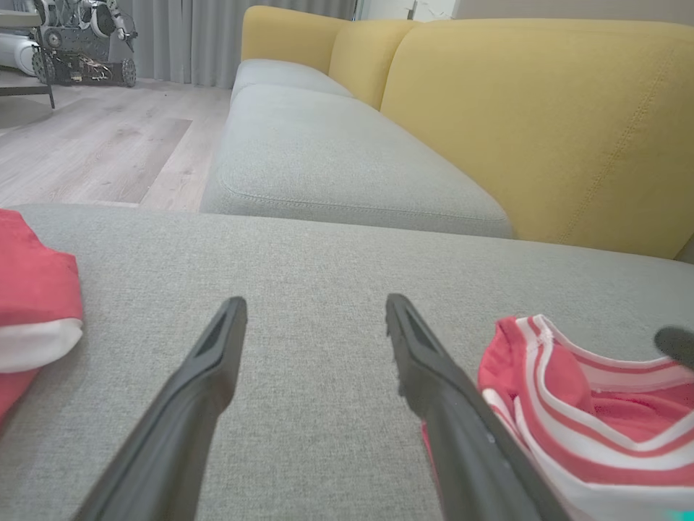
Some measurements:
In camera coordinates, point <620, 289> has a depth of 391 millimeters.
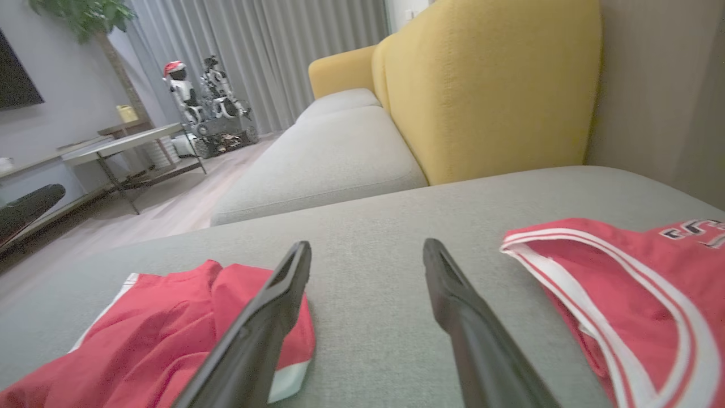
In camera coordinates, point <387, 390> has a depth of 199 millimeters.
